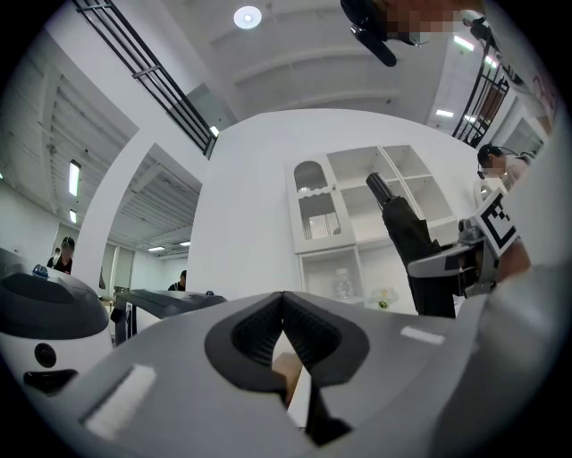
Range to point 190,134 (m)?
1.64m
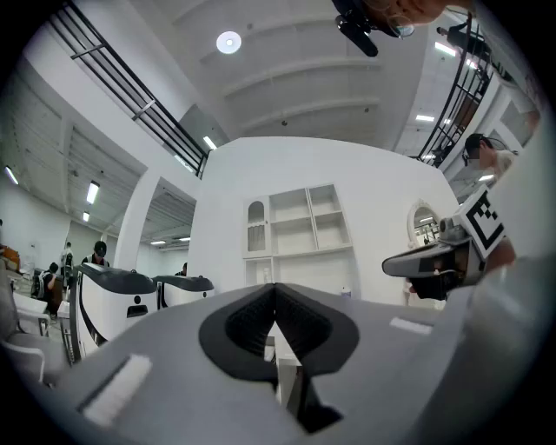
Range to point 338,255 (m)?
1.20m
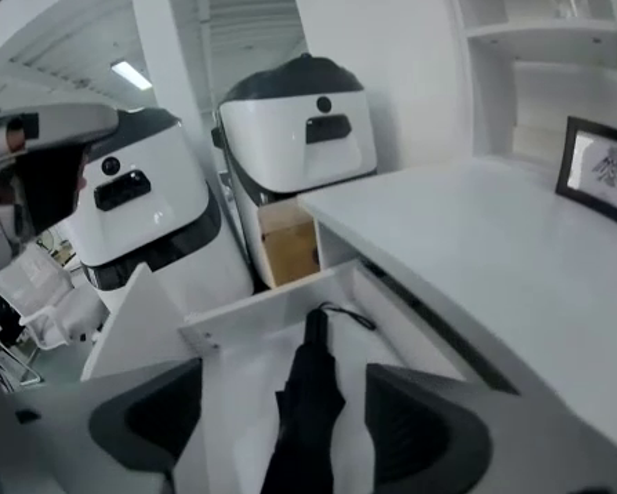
Range to point 351,392 (m)?
0.23m
